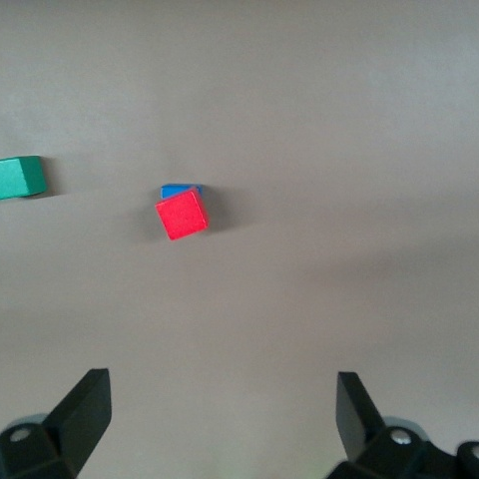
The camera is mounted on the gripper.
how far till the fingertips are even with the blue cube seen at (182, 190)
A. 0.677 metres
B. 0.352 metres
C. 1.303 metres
B. 0.352 metres
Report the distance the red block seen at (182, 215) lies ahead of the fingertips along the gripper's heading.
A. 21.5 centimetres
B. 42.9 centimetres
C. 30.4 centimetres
C. 30.4 centimetres
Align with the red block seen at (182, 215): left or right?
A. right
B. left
B. left
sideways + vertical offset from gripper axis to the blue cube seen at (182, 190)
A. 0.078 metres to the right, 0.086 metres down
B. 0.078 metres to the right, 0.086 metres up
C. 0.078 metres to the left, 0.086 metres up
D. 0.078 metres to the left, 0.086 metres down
C. 0.078 metres to the left, 0.086 metres up
